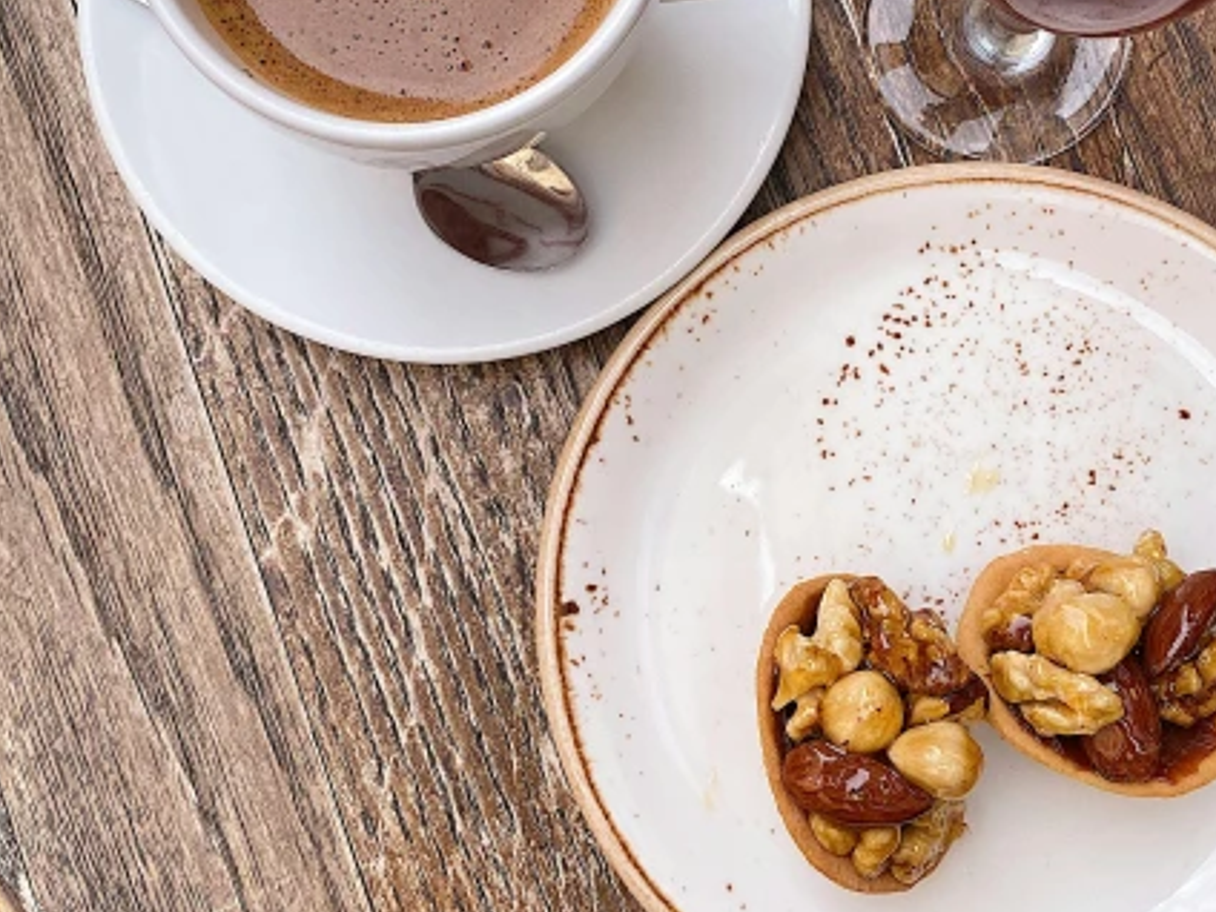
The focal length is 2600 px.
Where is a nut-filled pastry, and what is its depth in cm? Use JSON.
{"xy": [867, 732], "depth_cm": 53.4}
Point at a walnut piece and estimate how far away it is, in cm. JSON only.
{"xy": [1053, 695], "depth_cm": 53.5}
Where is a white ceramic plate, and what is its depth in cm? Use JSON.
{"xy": [927, 480], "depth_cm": 56.8}
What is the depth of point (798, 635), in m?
0.546
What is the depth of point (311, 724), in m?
0.569
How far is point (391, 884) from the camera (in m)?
0.568
